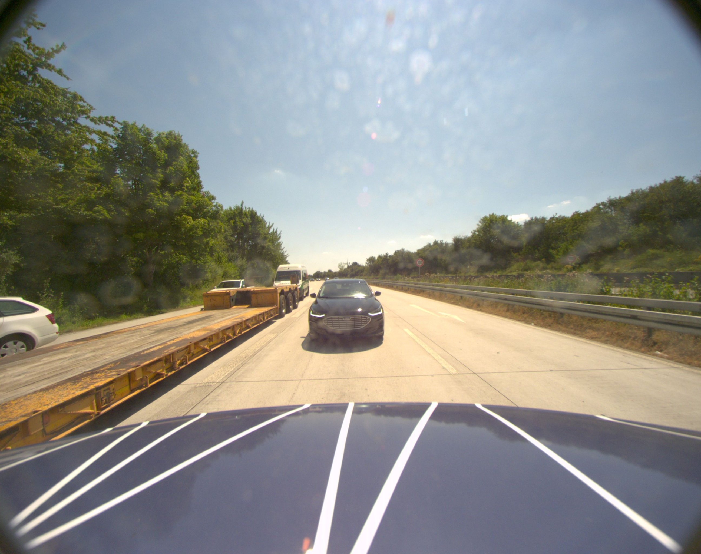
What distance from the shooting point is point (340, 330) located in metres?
5.29

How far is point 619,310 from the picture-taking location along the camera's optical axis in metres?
5.38

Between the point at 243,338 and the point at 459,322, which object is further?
the point at 459,322

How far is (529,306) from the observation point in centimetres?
780

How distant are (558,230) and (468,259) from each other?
17.2m

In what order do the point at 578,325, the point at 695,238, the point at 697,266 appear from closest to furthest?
the point at 578,325 < the point at 697,266 < the point at 695,238

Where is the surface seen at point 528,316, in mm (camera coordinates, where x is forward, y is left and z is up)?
(8116, -5821, -1206)

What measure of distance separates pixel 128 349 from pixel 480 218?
146ft

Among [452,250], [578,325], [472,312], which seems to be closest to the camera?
[578,325]

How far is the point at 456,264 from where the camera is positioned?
46.1 m

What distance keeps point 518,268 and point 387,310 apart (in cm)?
2626

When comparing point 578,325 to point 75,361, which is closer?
point 75,361

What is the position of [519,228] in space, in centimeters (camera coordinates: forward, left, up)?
(3435, -2338, 715)

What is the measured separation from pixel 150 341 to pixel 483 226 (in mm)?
42537

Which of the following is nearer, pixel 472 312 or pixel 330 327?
pixel 330 327

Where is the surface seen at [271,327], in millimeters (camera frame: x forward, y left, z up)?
(8519, 2765, -1635)

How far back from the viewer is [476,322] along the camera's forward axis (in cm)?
817

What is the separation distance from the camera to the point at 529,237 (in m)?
31.5

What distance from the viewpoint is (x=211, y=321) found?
278 inches

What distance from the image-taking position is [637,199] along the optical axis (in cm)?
2023

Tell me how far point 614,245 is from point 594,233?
204cm

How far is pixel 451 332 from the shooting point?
6944 mm

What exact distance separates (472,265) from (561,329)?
3833 centimetres
